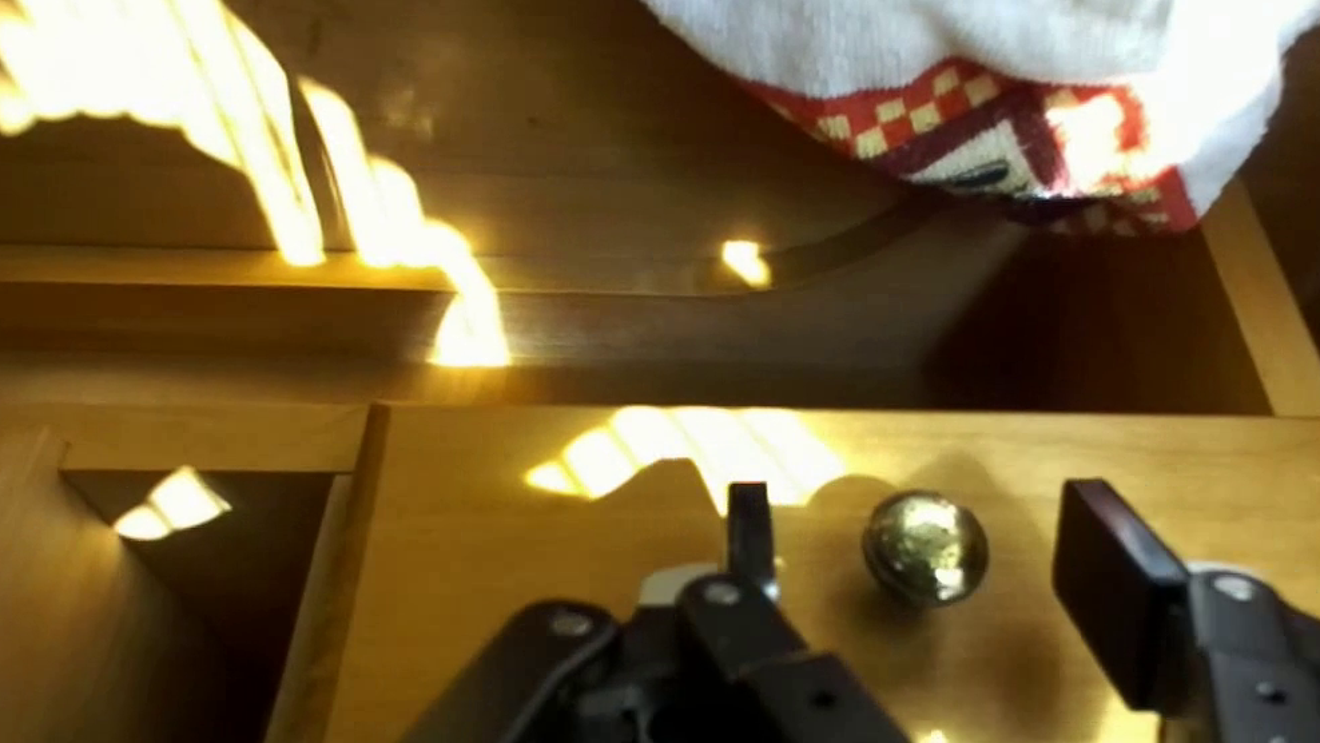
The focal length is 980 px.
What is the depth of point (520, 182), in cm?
36.0
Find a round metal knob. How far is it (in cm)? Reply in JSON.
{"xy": [926, 540], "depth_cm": 17.3}
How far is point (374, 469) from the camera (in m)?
0.194
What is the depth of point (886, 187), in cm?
36.8
